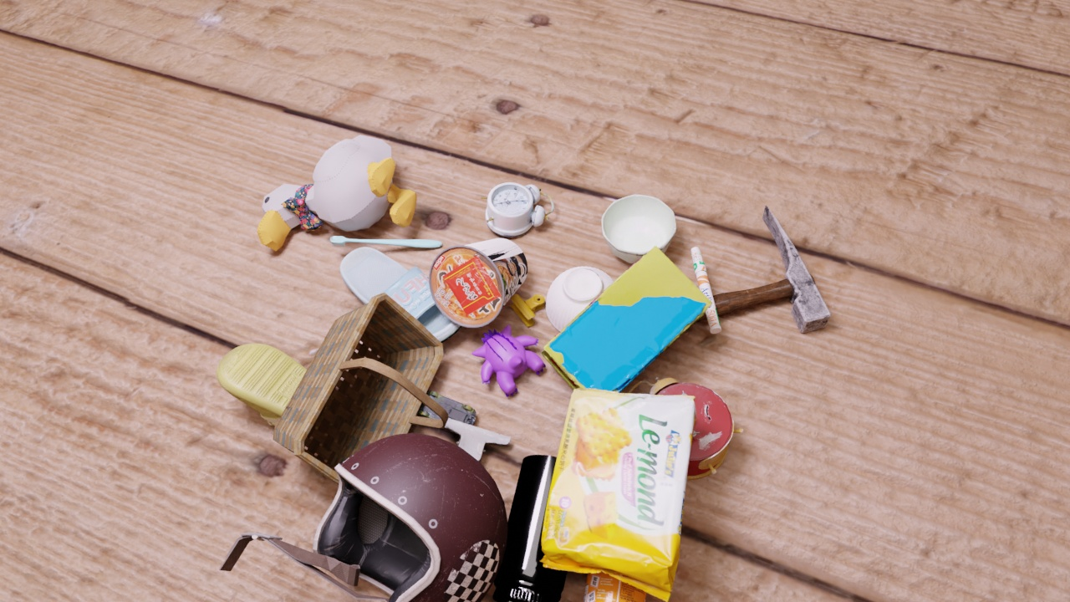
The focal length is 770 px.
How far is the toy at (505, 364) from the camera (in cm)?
112.1
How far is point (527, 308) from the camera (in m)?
1.160
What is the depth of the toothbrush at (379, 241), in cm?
125.7
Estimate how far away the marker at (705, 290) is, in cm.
113.6
